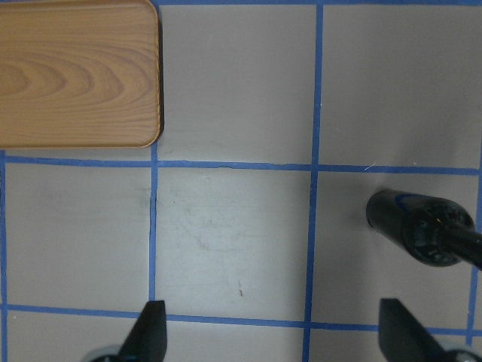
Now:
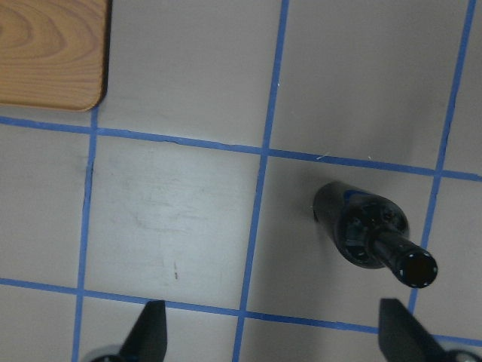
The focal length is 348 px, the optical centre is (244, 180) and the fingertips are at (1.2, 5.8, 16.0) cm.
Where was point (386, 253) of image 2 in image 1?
[464, 249]
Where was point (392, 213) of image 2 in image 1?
[455, 211]
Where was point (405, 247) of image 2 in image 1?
out of view
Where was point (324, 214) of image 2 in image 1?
[380, 221]
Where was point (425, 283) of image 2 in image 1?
out of view
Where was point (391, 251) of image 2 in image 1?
[469, 246]
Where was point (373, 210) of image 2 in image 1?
[436, 211]
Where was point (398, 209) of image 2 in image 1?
[459, 207]
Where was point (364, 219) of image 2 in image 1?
[430, 220]
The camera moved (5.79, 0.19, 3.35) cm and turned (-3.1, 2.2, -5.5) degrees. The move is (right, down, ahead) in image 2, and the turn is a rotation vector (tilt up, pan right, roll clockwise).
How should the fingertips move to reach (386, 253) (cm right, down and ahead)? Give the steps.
Match in image 1: (464, 249)
Lens distortion: small
With the camera's turn undone = (464, 249) rotated by (3.1, -2.2, 5.5) degrees = (437, 248)
Parallax in x = 437 - 386 = 51 px
Pixels from centre = 437 - 244 = 193 px
Depth = (focal length × move right - pixels from centre × move ahead) / parallax = (348 × 5.79 - 193 × 3.35) / 51 = (2014.92 - 646.55) / 51 = 1368.37 / 51 = 26.8 cm
Right of the camera = (x - centre x) × depth / focal length = (386 - 244) × 26.8 / 348 = 10.9 cm
Down from the camera = (y - centre y) × depth / focal length = (253 - 180) × 26.8 / 348 = 5.6 cm
Offset = (right, down, depth) - fingertips = (10.9, 5.6, 26.8) - (1.2, 5.8, 16.0) = (9.7, -0.2, 10.8) cm
Between the fingers? no
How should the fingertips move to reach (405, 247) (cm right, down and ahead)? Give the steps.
Match in image 1: out of view, so can't triangulate
Estimated depth ≈ 25.4 cm
Right of the camera = (x - centre x) × depth / focal length = (405 - 244) × 25.4 / 348 = 11.8 cm
Down from the camera = (y - centre y) × depth / focal length = (247 - 180) × 25.4 / 348 = 4.9 cm
Offset = (right, down, depth) - fingertips = (11.8, 4.9, 25.4) - (1.2, 5.8, 16.0) = (10.6, -0.9, 9.4) cm
Between the fingers? no
